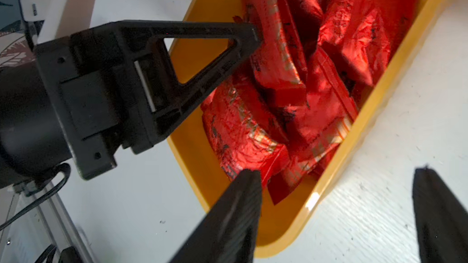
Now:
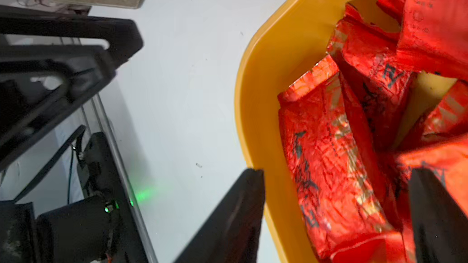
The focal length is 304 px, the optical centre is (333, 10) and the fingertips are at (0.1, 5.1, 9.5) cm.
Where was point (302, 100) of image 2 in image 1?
[213, 97]
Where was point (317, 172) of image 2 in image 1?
[225, 135]
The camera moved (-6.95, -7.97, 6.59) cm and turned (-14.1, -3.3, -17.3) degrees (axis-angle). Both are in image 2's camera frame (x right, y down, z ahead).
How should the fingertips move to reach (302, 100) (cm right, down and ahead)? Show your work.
In image 1: (213, 97)
Lens distortion: small
With the camera's turn undone = (213, 97) rotated by (14.1, 3.3, 17.3) degrees = (227, -15)
Shift in y = -15 - 100 = -115 px
Pixels from centre = -15 - 10 = -25 px
Depth = (focal length × move down - pixels from centre × move ahead) / shift = (304 × (-7.97) - (-25) × 6.59) / (-115) = (-2422.88 - (-164.75)) / (-115) = -2258.13 / (-115) = 19.6 cm
Right of the camera ≈ -2.0 cm
Down from the camera ≈ 5.4 cm
From the fingertips = (right, down, depth) - fingertips = (-2.0, 5.4, 19.6) - (0.1, 5.1, 9.5) = (-2.1, 0.3, 10.1) cm
Between the fingers? no
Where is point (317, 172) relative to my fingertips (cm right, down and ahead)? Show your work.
In image 1: (225, 135)
Lens distortion: small
With the camera's turn undone = (225, 135) rotated by (14.1, 3.3, 17.3) degrees = (230, 22)
Shift in y = 22 - 172 = -150 px
Pixels from centre = 22 - 10 = 12 px
Depth = (focal length × move down - pixels from centre × move ahead) / shift = (304 × (-7.97) - 12 × 6.59) / (-150) = (-2422.88 - 79.08) / (-150) = -2501.96 / (-150) = 16.7 cm
Right of the camera ≈ -0.9 cm
Down from the camera ≈ 8.3 cm
From the fingertips = (right, down, depth) - fingertips = (-0.9, 8.3, 16.7) - (0.1, 5.1, 9.5) = (-1.0, 3.2, 7.2) cm
Between the fingers? no
